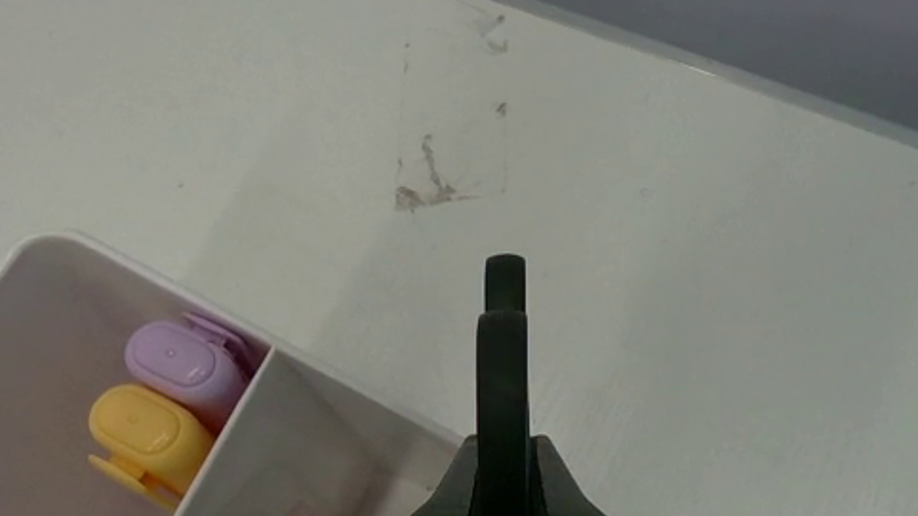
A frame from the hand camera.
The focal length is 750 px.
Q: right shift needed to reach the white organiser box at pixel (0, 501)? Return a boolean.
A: false
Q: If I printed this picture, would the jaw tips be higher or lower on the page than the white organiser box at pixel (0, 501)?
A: higher
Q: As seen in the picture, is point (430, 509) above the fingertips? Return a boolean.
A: false
